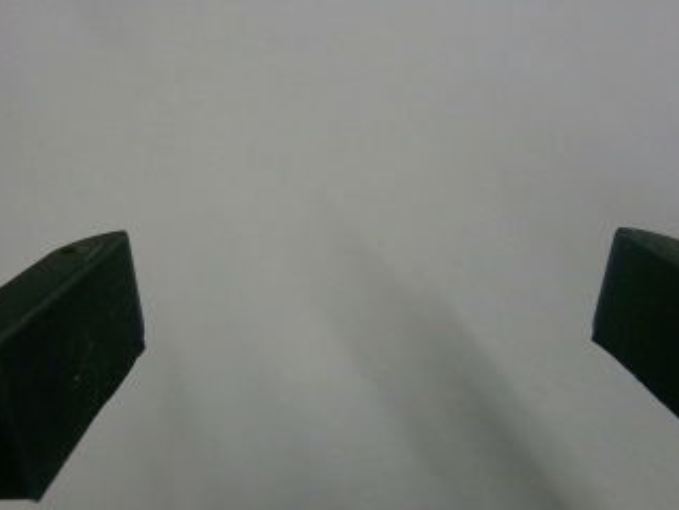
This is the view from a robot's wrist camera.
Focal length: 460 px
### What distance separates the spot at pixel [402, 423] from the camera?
About 0.143 m from the camera.

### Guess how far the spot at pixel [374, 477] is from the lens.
0.138 m or so.

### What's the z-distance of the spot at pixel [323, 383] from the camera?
The camera is 0.151 m from the spot at pixel [323, 383].

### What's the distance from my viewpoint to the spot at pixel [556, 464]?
It's about 0.133 m away.

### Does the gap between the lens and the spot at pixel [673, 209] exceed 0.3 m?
no

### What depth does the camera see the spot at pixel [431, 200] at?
About 0.173 m from the camera.

